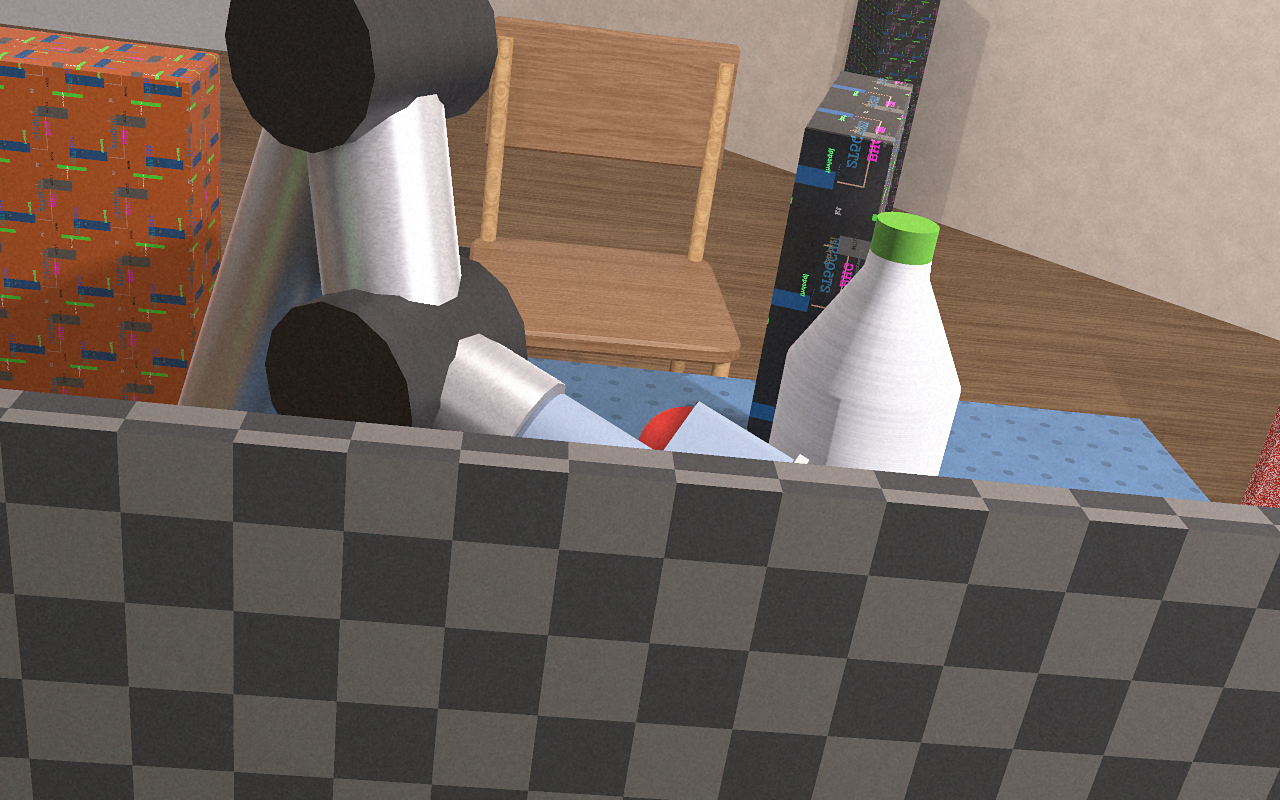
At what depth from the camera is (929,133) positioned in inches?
171.64

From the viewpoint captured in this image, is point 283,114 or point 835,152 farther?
point 835,152

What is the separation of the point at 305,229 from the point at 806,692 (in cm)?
31.7

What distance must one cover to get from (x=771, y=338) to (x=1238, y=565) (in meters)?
0.43

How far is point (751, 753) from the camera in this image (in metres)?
0.45

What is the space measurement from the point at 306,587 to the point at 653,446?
21.15 inches

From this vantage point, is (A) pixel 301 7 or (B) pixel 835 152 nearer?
(A) pixel 301 7

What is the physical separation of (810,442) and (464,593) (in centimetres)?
26.5

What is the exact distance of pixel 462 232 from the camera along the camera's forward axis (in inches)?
145.80

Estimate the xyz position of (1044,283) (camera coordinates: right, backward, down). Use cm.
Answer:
(124.3, -399.9, -35.8)

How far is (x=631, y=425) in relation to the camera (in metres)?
1.07

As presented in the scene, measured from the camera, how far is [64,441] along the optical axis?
0.38 m

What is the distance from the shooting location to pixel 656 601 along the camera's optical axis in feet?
1.38

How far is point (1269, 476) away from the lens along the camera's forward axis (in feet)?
7.92

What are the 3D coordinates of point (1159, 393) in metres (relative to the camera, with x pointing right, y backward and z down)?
(1.330, -3.333, -0.017)

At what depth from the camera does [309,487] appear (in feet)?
1.30

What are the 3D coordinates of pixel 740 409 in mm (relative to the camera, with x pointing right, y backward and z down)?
(87, -1129, 8)

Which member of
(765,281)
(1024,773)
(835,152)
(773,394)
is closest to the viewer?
(1024,773)

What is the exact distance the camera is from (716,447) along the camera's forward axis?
57.8 centimetres

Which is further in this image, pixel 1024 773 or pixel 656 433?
pixel 656 433

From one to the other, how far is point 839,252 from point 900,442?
0.665 ft

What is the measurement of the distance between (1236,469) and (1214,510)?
9.237ft

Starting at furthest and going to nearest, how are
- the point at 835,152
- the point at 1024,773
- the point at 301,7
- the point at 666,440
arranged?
the point at 666,440, the point at 835,152, the point at 301,7, the point at 1024,773
